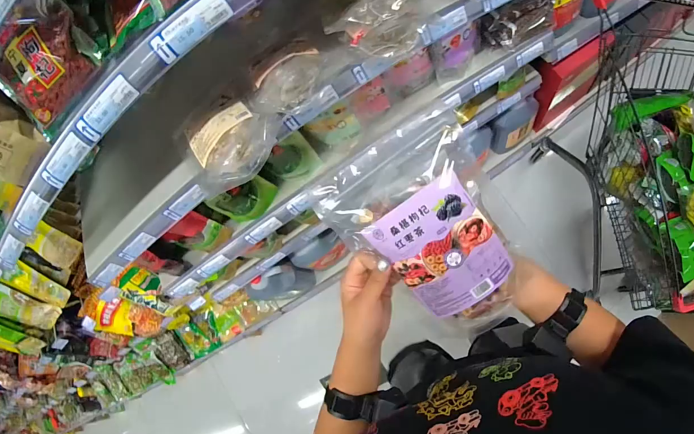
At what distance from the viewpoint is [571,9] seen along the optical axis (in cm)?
65.9

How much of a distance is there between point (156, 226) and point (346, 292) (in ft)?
1.348

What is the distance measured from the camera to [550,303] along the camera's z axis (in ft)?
1.186

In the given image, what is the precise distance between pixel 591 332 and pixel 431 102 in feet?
1.891

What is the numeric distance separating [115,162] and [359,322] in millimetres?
733

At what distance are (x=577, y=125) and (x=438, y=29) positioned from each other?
1137mm

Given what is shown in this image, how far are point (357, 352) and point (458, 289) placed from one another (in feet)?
0.430

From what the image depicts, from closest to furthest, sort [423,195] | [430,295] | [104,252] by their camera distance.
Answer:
[423,195] → [430,295] → [104,252]

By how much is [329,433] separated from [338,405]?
0.046 metres

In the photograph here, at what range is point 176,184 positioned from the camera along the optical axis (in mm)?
531

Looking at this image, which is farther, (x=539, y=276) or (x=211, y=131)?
(x=211, y=131)

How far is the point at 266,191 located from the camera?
741 millimetres

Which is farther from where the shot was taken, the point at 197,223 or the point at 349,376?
the point at 197,223

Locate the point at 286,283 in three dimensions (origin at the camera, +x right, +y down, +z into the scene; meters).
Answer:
(-0.214, 0.233, 1.198)

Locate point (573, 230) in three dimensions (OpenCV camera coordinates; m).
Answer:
(0.959, 0.074, 1.263)

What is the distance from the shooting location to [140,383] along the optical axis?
161.7 centimetres

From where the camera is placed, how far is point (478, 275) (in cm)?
32.4

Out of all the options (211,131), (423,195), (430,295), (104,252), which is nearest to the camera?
(423,195)

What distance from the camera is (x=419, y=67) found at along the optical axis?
26.62 inches

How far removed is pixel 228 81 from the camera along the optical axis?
0.662 meters

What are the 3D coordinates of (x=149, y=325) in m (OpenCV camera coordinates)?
(-0.693, 0.385, 1.030)

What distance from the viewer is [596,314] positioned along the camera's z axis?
337mm
